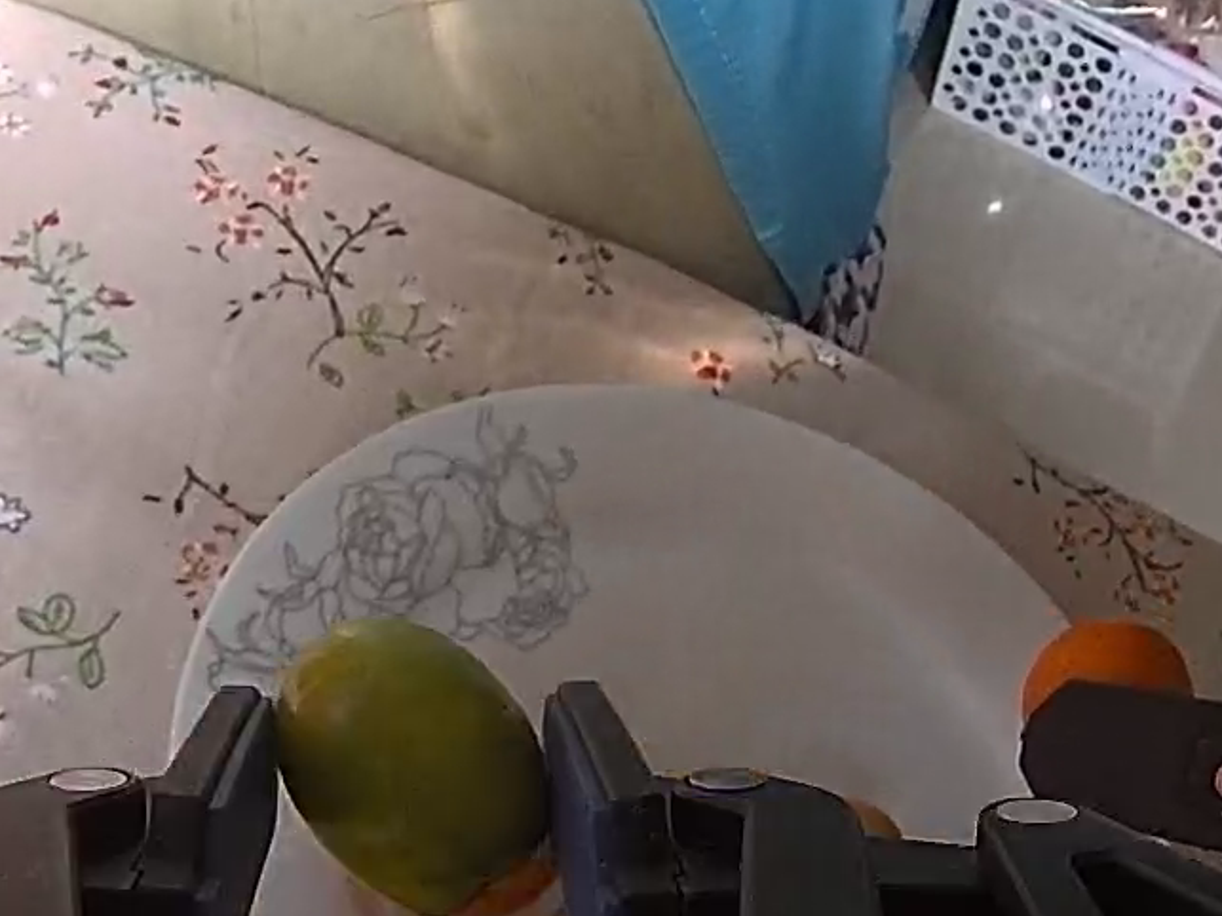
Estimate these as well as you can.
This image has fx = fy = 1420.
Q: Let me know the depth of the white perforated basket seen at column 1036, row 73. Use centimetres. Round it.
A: It's roughly 115 cm from the lens.
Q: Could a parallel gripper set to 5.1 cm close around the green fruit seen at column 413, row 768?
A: Yes
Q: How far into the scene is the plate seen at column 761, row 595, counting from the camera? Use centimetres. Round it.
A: 31 cm, roughly.
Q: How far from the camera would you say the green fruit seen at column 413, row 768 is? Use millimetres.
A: Maybe 144 mm.
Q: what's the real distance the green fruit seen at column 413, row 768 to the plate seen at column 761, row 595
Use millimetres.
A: About 179 mm.
